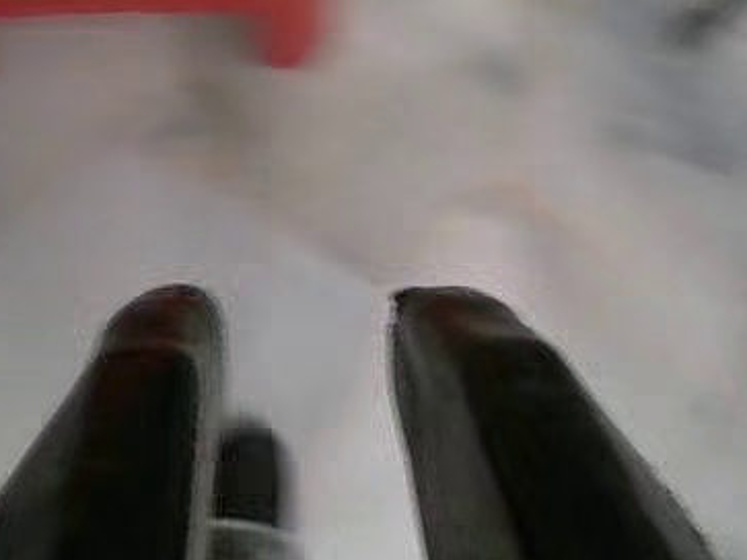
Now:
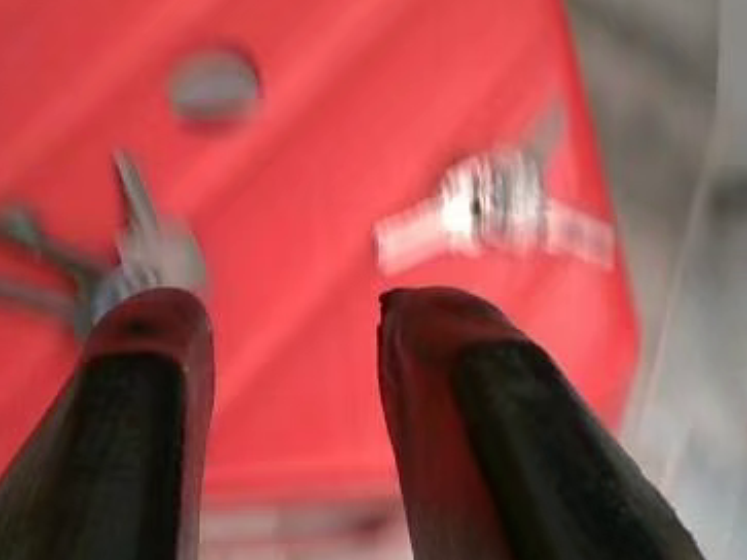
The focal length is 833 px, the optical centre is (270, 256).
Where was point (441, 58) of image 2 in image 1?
out of view
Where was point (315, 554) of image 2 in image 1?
[215, 63]
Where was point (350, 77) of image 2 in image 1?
out of view
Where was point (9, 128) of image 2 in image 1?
out of view
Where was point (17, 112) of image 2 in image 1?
out of view
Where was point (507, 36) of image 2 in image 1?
out of view
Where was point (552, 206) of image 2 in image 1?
out of view
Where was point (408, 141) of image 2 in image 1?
out of view
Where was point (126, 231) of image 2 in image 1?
out of view
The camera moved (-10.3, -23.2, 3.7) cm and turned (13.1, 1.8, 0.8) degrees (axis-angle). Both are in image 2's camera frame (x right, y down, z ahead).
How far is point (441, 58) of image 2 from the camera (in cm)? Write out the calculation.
Same point in image 1: out of view, so can't triangulate
Depth ≈ 28.6 cm
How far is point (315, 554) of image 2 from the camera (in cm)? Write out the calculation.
Same point in image 1: (215, 63)
Lens distortion: small
Without the rotation = (215, 63) rotated by (-13.1, -1.8, -0.8) degrees = (189, 258)
Parallax in y = 258 - 554 = -296 px
Pixels from centre = 258 - 256 = 2 px
Depth = (focal length * move down - pixels from centre * move ahead) / parallax = (833 * (-23.2) - 2 * 3.7) / (-296) = (-19325.6 - 7.4) / (-296) = -19333 / (-296) = 65.3 cm
